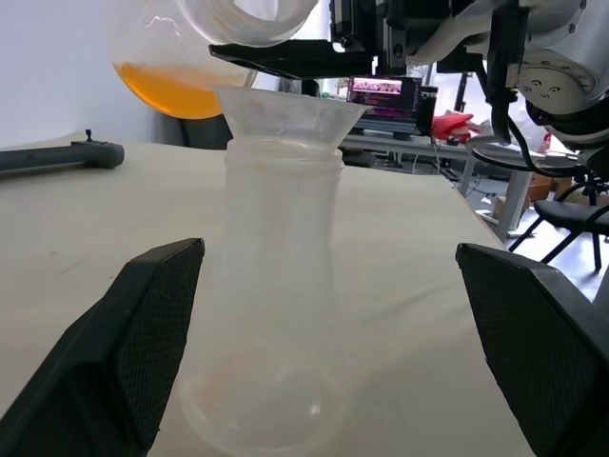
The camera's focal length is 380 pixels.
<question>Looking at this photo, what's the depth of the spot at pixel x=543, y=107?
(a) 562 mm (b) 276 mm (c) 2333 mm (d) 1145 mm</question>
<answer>(b)</answer>
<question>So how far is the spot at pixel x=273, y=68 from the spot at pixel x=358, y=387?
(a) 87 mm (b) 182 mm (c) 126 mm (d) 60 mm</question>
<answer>(b)</answer>
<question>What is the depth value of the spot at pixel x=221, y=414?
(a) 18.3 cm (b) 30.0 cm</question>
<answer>(a)</answer>
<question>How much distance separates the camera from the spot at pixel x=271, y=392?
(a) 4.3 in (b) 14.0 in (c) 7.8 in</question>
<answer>(c)</answer>
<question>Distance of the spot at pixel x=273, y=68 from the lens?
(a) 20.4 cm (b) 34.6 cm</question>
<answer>(a)</answer>
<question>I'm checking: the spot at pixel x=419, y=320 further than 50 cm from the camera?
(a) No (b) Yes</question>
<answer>(a)</answer>
